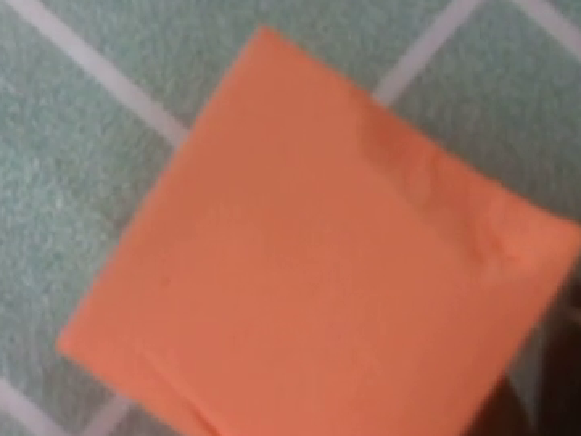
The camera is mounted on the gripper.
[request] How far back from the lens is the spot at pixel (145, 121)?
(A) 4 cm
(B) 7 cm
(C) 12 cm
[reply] C
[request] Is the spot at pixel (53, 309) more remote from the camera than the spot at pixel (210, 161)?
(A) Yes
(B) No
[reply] A
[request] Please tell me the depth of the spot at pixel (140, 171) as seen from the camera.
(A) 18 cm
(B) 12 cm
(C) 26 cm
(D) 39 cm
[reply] B
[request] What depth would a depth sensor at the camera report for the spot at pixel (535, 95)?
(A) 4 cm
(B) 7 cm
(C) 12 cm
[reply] C
